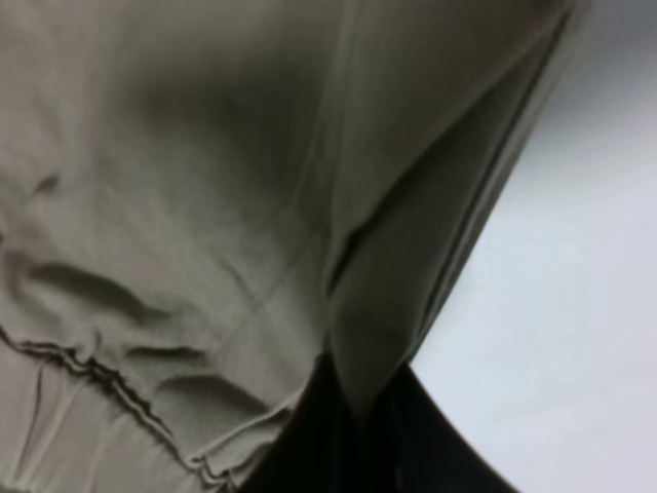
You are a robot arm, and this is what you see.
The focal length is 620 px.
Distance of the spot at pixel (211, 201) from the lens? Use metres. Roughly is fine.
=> The spot at pixel (211, 201) sits about 0.18 m away.
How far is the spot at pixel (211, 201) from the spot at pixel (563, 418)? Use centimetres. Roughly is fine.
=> Roughly 12 cm.
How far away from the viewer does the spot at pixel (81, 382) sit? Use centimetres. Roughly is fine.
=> It's 21 cm away.
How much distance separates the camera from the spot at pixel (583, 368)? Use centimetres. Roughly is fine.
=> 18 cm or so.
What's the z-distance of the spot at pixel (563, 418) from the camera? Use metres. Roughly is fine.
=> Approximately 0.19 m.
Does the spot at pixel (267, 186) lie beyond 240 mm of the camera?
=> No
